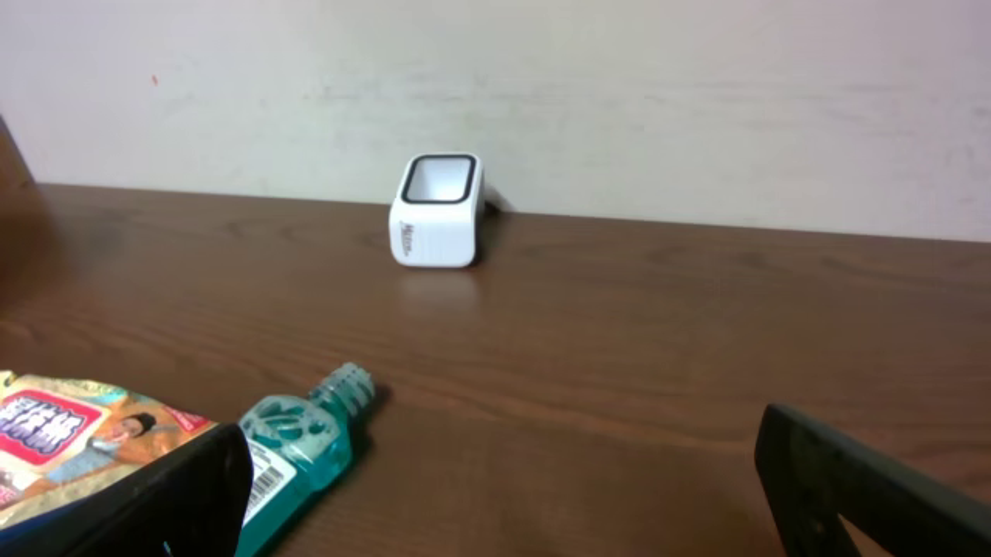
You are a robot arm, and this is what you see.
Which direction, right or left, in the camera's frame, would you tell someone to slide the gripper so it sits level with the blue mouthwash bottle at (294, 427) side to side? Answer: Left
If the photo were flipped horizontally, which side would the snack bag at (84, 430) be on, right or left? Answer: Right
